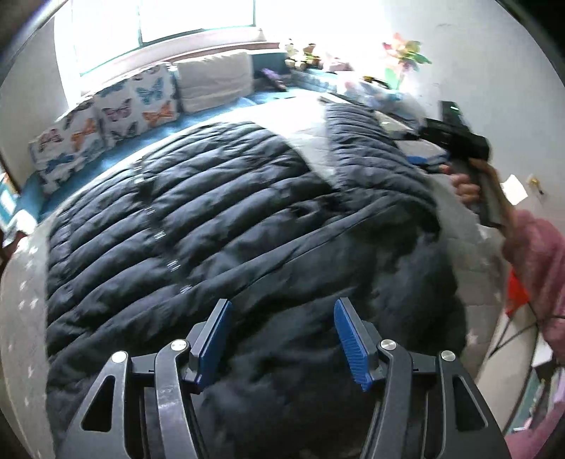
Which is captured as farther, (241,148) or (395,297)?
(241,148)

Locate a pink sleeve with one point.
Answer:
[536, 265]

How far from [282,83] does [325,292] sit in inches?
76.35

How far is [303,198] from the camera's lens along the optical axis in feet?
0.820

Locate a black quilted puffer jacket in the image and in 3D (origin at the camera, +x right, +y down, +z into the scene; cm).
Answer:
(219, 219), at (-6.9, -2.7, 23.4)

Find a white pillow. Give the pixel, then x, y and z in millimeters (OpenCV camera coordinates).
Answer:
[215,81], at (-497, -1230, 1252)

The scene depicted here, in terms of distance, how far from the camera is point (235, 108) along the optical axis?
1297 millimetres

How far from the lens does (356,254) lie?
17.1cm

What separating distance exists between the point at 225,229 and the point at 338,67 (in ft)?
6.170

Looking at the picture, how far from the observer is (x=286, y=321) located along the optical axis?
0.487 feet

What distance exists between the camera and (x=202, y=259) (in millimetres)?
210

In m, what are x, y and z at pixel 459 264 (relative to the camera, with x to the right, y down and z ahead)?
(0.257, 0.030, 0.234)

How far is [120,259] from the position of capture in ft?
0.657

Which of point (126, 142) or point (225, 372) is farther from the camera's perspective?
point (126, 142)

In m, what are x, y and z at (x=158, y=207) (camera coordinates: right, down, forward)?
(-0.162, -0.048, 0.251)

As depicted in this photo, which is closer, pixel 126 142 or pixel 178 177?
pixel 178 177

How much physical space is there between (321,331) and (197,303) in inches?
3.97

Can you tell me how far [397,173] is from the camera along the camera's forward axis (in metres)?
0.260

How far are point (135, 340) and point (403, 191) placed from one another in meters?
0.336

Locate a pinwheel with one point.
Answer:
[405,53]

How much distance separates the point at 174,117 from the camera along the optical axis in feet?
4.031
